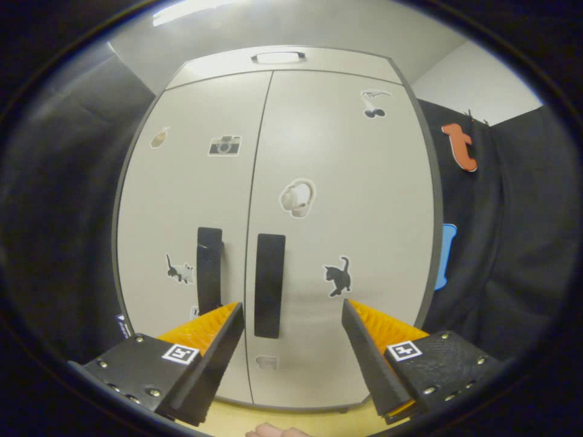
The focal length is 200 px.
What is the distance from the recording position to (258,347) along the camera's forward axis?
231 millimetres

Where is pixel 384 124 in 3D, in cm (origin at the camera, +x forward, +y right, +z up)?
(24.2, 14.0, 16.3)

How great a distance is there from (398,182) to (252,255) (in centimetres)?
22.2

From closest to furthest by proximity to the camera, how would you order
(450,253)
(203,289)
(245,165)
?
(203,289) → (245,165) → (450,253)

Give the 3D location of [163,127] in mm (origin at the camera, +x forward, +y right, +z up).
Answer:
(257, -228, 185)

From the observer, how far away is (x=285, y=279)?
0.233 meters

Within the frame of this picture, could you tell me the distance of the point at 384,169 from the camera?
0.771ft

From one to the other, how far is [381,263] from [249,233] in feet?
0.568

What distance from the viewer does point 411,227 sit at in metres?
0.226

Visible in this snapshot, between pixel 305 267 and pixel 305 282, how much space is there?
23 millimetres

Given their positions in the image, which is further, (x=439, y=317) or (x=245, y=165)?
(x=439, y=317)

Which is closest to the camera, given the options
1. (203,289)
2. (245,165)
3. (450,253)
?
(203,289)

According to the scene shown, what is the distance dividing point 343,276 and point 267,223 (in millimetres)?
121

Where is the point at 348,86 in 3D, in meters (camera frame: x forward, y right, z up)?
(0.255, 0.099, 0.261)

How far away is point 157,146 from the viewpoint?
0.254m

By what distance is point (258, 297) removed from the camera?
20.2 centimetres

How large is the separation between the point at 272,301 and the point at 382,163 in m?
0.242

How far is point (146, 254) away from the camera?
0.241 metres

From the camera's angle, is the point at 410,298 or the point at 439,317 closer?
the point at 410,298

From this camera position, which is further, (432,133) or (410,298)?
(432,133)

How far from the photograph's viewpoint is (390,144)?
0.238 meters

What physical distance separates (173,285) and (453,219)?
89.2 centimetres

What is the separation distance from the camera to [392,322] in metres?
0.102
